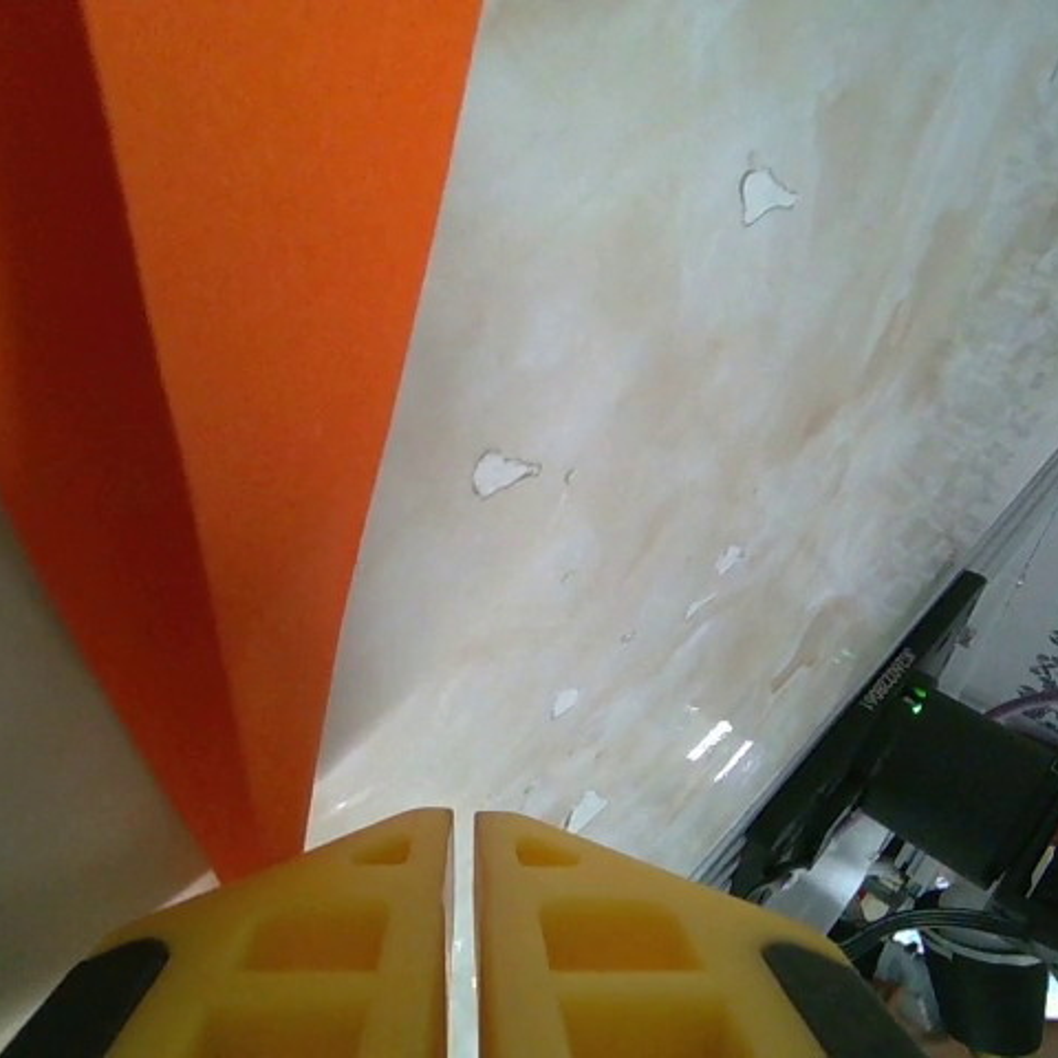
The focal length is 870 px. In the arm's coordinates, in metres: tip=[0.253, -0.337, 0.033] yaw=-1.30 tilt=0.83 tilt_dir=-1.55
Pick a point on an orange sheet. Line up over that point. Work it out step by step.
Orange sheet: pixel (283, 131)
Going straight down, the gripper lands at: (358, 764)
Error right in the picture ≈ -0.004 m
Error up in the picture ≈ 0.071 m
Picture right, in the arm's axes = (cos(yaw), sin(yaw)) = (cos(-1.30), sin(-1.30)) = (0.267, -0.964)
Picture up, in the arm's axes = (-sin(yaw), cos(yaw)) = (0.964, 0.267)
Move = error right * picture right + error up * picture up = -0.004 * (0.267, -0.964) + 0.071 * (0.964, 0.267) = (0.067, 0.023) m
New position = tip + move = (0.253, -0.337) + (0.067, 0.023) = (0.320, -0.314) m
Length of the move = sqrt(0.067^2 + 0.023^2) = 0.071 m
Lined up to begin with (within 0.02 m)? 0.071 >= 0.02, so no
